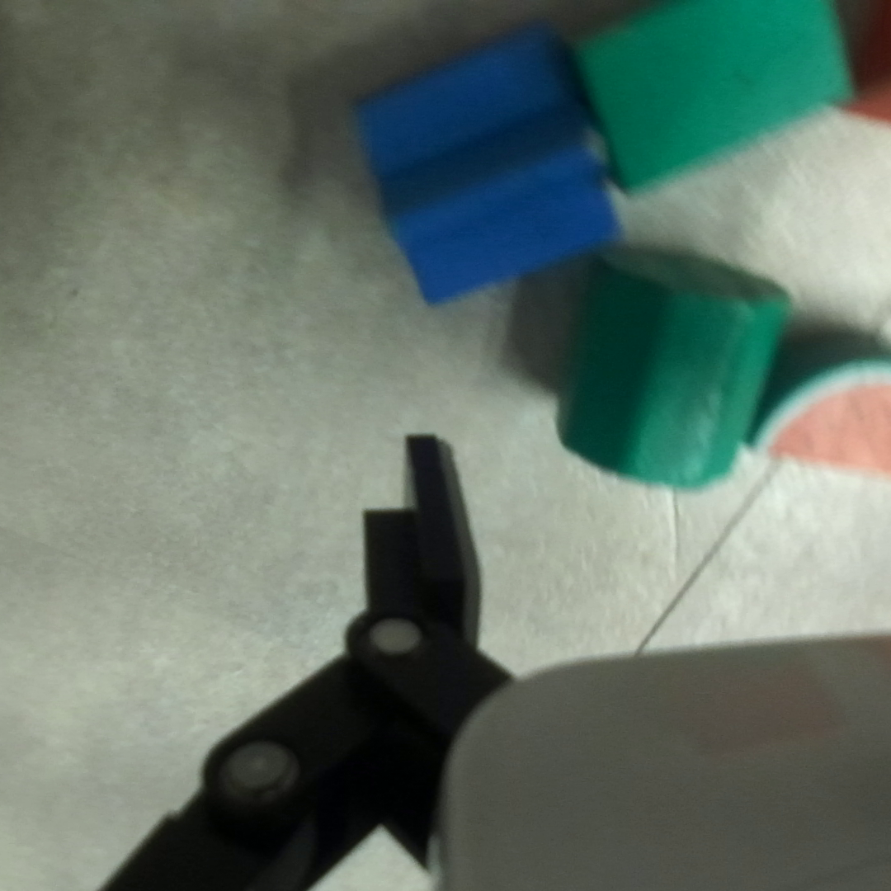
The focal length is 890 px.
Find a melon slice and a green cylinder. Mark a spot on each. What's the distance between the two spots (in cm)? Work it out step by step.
Melon slice: pixel (879, 422), depth ~ 19.2 cm
Green cylinder: pixel (672, 370), depth ~ 17.4 cm
Difference in the image plane ~ 5.2 cm
Depth difference = 19.2 - 17.4 = 1.8 cm
Total distance = sqrt(difference in the image plane**2 + depth difference**2) = sqrt(5.2**2 + 1.8**2) = 5.5 cm
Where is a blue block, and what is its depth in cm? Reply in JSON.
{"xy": [491, 165], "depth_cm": 16.1}
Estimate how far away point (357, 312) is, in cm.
21.2
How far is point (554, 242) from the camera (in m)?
0.172
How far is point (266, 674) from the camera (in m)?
0.259
